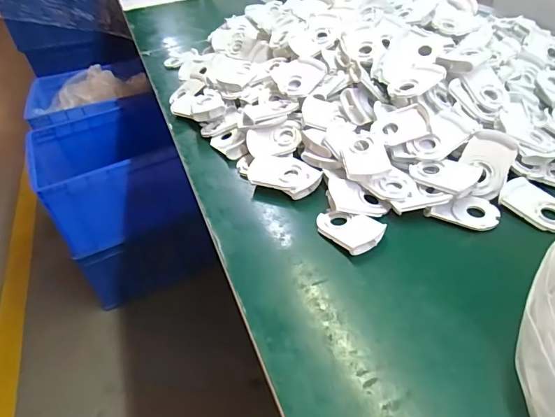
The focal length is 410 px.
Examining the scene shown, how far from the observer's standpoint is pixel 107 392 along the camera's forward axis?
1314 mm

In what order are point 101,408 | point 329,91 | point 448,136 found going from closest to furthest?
point 448,136
point 329,91
point 101,408

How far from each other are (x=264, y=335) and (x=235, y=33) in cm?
78.6

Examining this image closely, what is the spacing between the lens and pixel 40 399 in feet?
4.175

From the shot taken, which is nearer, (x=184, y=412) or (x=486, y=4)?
(x=184, y=412)

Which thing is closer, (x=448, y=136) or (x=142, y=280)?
(x=448, y=136)

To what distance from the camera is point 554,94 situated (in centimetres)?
67.3

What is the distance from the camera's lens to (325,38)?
2.394 ft

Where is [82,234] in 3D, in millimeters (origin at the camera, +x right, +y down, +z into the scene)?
(-645, 84, 1346)

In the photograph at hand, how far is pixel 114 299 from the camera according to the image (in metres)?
1.492

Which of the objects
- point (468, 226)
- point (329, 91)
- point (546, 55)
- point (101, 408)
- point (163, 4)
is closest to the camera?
point (468, 226)

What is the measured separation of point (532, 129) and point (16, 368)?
1618mm

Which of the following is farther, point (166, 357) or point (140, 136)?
point (140, 136)

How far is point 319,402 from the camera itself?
0.348 m

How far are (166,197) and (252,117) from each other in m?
0.861

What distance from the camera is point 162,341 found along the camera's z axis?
59.01 inches

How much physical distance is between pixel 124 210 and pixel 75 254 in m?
0.235

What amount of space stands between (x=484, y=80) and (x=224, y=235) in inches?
17.87

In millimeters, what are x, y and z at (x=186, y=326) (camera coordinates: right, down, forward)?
(-339, 437, 1509)

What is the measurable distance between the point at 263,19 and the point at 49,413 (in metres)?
1.301

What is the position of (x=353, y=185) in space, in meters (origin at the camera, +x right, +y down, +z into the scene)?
(0.101, -0.031, 0.541)

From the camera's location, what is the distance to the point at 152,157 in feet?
4.335

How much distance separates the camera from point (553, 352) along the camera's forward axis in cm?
31.5
